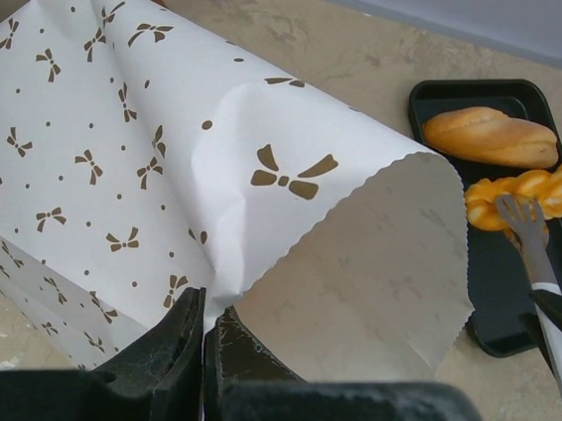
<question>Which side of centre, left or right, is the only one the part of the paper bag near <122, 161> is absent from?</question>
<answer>Right</answer>
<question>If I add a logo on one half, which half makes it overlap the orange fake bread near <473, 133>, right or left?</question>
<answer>Right</answer>
